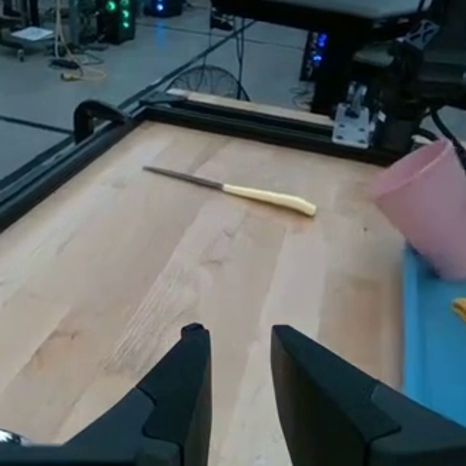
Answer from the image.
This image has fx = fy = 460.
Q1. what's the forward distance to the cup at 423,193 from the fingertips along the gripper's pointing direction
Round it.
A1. Close to 0.27 m.

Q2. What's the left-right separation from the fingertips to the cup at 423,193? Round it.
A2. 0.17 m to the right, approximately.

